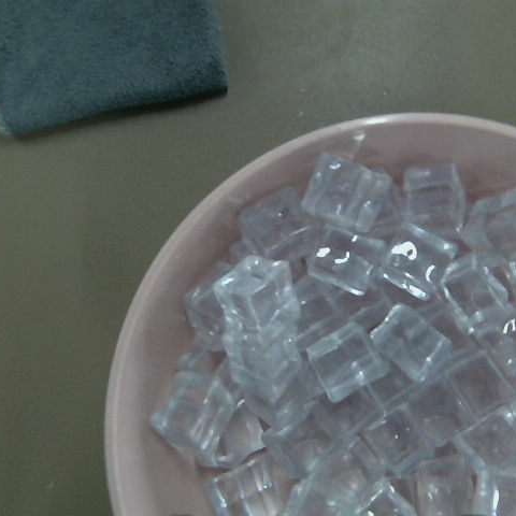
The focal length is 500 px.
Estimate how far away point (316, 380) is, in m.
0.197
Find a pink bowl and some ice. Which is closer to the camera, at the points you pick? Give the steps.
Pink bowl: at (153, 481), depth ≈ 17.0 cm
Ice: at (417, 255), depth ≈ 19.6 cm
Depths: 17.0 < 19.6
Closer to the camera: pink bowl
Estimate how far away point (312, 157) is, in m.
0.181
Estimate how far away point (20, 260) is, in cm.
25.7
